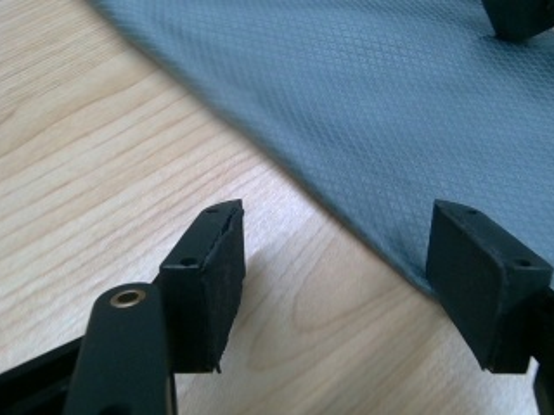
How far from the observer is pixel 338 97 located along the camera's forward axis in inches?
5.37

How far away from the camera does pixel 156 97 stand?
0.15 metres

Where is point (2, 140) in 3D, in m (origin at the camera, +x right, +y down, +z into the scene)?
(-0.099, -0.024, 0.142)

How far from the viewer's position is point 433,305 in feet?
0.33

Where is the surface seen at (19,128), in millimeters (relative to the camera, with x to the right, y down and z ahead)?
(-94, -29, 144)

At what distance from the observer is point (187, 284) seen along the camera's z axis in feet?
0.22

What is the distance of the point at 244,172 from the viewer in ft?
0.42

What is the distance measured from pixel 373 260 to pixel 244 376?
4.7cm

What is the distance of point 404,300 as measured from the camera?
0.10m

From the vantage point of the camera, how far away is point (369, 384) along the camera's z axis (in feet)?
0.31

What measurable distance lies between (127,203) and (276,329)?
64 millimetres

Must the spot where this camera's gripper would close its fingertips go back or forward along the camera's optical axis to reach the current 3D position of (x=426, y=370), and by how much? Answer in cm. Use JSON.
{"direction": "back", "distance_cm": 1.8}

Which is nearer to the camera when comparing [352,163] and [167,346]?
[167,346]

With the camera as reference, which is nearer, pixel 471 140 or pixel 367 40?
pixel 471 140

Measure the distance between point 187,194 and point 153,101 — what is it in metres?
0.04

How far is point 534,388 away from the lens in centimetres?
6.4

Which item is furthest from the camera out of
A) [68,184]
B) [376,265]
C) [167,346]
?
[68,184]

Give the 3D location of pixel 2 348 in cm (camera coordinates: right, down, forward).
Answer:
(-7.5, 3.9, 10.7)

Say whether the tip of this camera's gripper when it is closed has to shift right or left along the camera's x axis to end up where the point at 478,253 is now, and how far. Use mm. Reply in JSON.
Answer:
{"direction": "right", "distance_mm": 22}

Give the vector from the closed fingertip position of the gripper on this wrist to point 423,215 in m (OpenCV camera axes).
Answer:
(0.028, -0.005, 0.001)

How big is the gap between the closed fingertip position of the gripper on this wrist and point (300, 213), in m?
0.01

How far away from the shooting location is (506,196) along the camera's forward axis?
114mm

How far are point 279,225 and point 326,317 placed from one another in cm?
3.1

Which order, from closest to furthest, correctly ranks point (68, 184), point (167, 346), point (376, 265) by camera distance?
1. point (167, 346)
2. point (376, 265)
3. point (68, 184)

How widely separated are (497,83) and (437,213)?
81 millimetres

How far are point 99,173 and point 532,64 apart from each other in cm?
16.3
